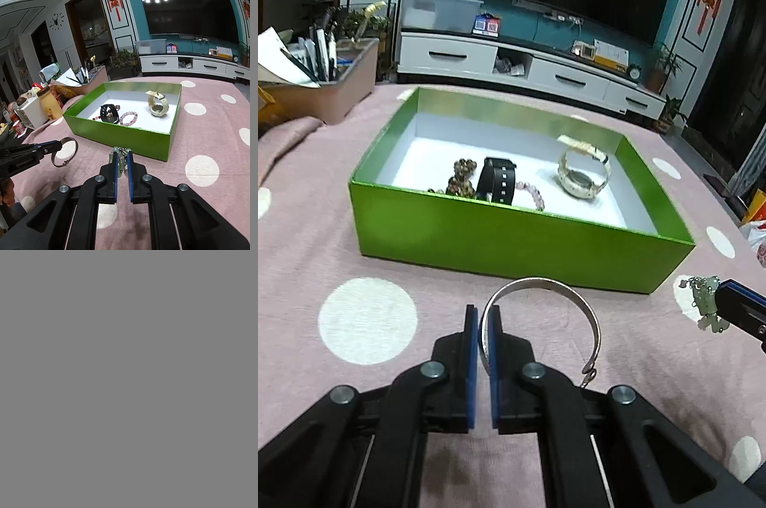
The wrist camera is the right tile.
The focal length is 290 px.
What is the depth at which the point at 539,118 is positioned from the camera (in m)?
0.330

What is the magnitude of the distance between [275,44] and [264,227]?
0.329 metres

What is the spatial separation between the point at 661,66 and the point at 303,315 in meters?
2.742

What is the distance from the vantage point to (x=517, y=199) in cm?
30.6

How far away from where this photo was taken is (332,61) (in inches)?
11.24

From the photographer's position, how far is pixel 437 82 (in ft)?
5.223

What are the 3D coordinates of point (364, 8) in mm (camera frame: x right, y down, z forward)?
(-876, -1535, 1148)

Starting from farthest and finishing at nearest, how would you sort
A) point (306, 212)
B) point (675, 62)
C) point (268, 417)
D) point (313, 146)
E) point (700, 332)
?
point (675, 62) → point (313, 146) → point (700, 332) → point (306, 212) → point (268, 417)

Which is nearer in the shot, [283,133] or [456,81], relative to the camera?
[283,133]

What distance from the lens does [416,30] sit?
50.01 inches

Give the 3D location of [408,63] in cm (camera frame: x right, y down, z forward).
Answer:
(-60.9, -117.0, 142.1)

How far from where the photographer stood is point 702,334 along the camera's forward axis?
10.01 inches

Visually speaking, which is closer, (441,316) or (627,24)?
(441,316)

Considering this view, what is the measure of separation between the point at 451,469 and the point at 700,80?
10.662 ft

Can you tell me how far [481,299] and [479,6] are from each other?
5.838 feet

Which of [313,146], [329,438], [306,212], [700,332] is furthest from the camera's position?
[313,146]

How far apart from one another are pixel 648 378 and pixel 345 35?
209.5cm

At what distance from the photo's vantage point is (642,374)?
0.209 metres

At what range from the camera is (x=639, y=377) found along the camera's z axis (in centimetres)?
20.7

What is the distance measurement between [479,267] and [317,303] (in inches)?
4.99

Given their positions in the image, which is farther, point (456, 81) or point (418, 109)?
point (456, 81)

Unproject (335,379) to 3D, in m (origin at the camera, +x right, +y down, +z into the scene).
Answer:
(-0.108, 0.082, 0.146)

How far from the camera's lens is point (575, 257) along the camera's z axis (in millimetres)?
218
